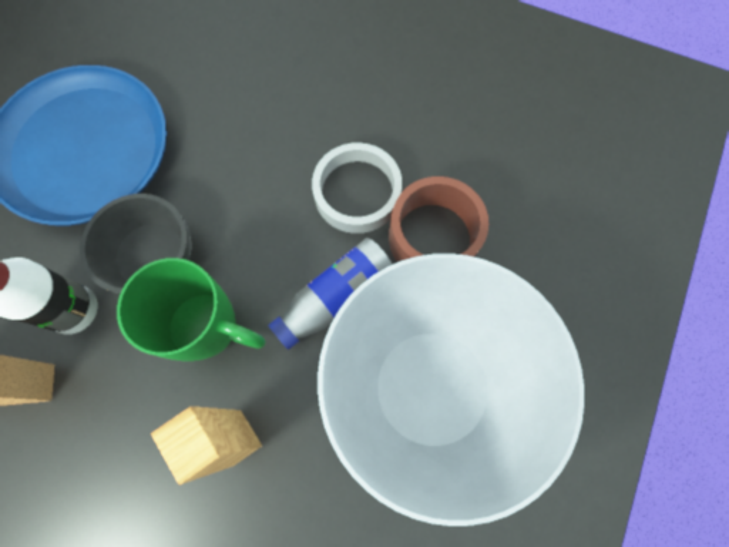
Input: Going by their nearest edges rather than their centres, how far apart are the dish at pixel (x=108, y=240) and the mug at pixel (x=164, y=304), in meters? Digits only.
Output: 0.006
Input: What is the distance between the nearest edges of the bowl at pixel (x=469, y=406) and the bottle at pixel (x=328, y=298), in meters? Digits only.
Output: 0.028
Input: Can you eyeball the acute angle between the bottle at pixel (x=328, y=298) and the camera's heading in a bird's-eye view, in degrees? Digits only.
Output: 50
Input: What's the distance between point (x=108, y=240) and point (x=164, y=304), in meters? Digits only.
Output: 0.097
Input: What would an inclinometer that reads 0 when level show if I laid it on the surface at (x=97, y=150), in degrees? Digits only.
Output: 0
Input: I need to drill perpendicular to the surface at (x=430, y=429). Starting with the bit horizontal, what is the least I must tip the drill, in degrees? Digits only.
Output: 90
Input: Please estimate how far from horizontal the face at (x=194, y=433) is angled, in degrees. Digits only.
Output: 1
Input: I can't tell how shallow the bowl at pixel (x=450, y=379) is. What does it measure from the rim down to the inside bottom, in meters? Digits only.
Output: 0.102
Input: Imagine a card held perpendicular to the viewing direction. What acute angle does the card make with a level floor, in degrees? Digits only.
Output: 16
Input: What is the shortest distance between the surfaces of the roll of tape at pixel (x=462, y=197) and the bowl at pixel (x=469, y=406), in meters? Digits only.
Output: 0.018
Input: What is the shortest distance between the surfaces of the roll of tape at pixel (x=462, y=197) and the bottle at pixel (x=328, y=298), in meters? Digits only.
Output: 0.014
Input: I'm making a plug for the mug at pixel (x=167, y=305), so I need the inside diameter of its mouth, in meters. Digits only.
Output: 0.076
